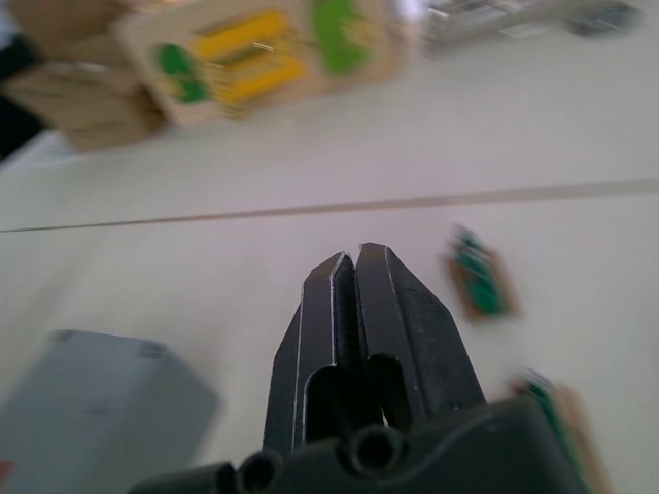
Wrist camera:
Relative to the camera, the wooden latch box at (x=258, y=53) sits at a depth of 0.41 metres.
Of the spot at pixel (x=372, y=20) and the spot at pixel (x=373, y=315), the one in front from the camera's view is the spot at pixel (x=373, y=315).
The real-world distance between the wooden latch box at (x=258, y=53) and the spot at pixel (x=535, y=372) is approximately 0.38 metres.
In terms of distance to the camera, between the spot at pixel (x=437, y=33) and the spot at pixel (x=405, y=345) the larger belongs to the spot at pixel (x=437, y=33).
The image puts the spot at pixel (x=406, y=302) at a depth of 0.07 metres.
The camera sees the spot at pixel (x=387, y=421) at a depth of 0.06 metres.
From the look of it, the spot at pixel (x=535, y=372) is 0.18 metres from the camera.
